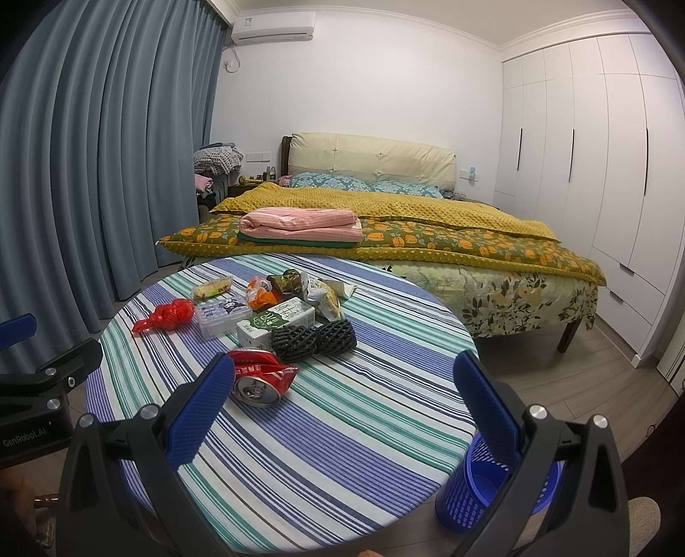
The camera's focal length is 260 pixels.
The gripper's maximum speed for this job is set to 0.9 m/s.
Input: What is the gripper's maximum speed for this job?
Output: 0.9 m/s
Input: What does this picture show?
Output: A gripper's view of a bedroom, with assorted litter on a round table covered in a striped cloth and a bed behind it.
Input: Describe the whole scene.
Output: A round table with a striped cover stands in a bedroom, holding a crushed can, wrappers and other small items, with a blue basket on the floor beside it. Behind it is a bed with patterned yellow and green bedding and a folded pink blanket. Blue-grey curtains hang on the left and tall white wardrobes line the right.
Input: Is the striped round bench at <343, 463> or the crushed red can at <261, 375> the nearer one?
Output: the striped round bench
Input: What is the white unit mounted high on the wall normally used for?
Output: It is an air conditioner, used to cool or heat the room.
